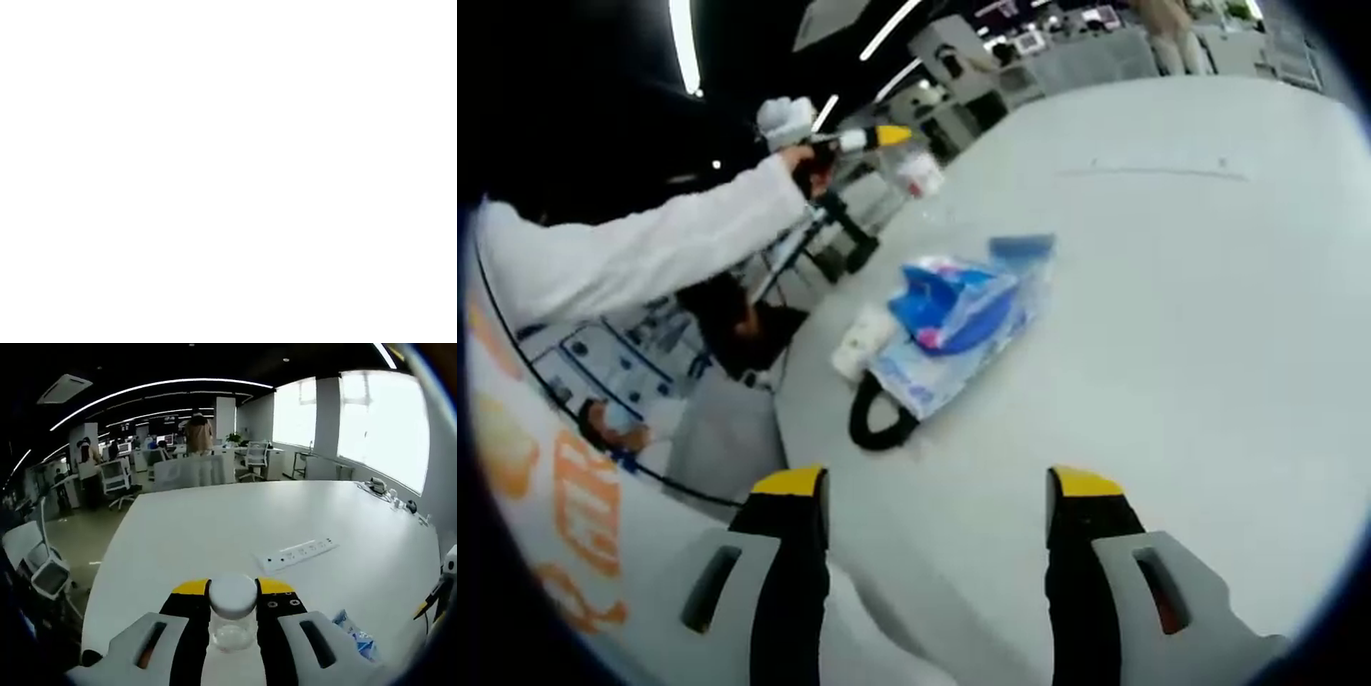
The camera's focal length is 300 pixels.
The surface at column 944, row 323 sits 25.6 centimetres from the camera.
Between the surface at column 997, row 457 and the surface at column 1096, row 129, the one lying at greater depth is the surface at column 1096, row 129.
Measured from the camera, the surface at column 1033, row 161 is 46.4 centimetres away.
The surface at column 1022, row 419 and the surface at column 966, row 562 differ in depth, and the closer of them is the surface at column 966, row 562.
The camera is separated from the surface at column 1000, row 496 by 18.0 centimetres.
